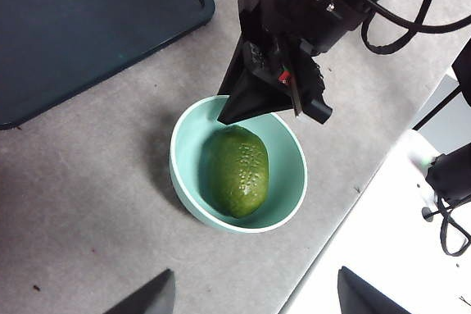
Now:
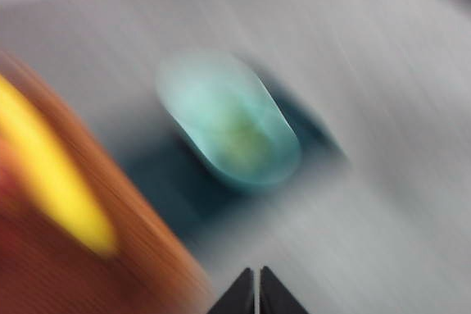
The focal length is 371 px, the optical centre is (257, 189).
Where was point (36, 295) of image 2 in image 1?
out of view
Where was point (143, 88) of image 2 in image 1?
out of view
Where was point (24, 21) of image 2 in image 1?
out of view
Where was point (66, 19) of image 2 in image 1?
out of view
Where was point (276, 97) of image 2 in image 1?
out of view
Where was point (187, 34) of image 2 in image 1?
out of view
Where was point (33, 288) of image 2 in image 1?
out of view
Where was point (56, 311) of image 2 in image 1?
out of view
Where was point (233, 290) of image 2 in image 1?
on the gripper
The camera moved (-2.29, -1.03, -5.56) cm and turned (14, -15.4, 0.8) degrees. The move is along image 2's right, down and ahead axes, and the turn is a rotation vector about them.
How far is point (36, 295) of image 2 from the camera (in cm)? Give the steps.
Same point in image 1: out of view, so can't triangulate
Estimated depth ≈ 31.3 cm
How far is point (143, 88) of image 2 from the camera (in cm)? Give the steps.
Same point in image 1: out of view, so can't triangulate
Estimated depth ≈ 47.1 cm
